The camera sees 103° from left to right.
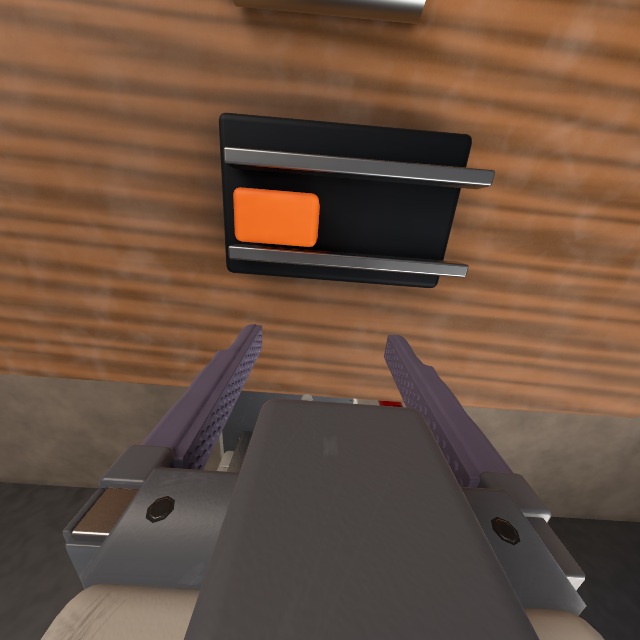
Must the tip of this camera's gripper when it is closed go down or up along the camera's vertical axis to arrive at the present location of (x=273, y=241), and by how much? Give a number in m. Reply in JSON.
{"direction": "up", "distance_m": 0.062}

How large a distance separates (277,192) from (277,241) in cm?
2.7

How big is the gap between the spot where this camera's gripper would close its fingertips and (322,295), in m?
0.104

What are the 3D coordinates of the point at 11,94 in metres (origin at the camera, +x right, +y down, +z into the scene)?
(-0.250, -0.183, 0.207)

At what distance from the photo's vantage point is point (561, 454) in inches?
53.83

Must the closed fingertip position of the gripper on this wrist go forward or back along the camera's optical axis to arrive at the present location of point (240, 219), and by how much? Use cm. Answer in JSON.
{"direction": "back", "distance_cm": 1.8}

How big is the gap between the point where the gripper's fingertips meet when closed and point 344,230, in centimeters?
9.1

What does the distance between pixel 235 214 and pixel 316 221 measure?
1.88 inches

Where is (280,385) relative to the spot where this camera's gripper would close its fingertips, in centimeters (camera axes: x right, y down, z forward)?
(-5.0, 6.4, 13.5)

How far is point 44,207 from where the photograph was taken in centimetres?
23.7

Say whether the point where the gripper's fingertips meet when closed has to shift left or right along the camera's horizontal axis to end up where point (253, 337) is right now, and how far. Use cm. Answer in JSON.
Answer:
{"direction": "left", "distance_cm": 4.1}

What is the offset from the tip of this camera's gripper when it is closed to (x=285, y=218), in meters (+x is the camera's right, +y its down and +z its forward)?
(-0.023, -0.074, -0.019)

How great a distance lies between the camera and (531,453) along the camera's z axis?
1.367 meters

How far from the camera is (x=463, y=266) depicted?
0.190 meters

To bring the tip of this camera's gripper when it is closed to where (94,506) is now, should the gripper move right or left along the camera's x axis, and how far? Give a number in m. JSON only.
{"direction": "left", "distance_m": 0.052}

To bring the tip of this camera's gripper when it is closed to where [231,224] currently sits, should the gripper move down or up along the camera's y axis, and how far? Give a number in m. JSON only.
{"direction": "up", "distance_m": 0.088}

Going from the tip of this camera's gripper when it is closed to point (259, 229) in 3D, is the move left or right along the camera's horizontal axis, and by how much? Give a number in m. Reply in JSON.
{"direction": "left", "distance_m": 0.039}

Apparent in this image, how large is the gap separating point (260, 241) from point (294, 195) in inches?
1.31

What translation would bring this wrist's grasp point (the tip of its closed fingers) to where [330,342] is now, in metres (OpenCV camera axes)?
(0.009, 0.011, 0.115)

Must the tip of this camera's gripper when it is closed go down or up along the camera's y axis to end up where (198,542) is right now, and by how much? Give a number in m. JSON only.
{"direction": "down", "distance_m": 0.025}
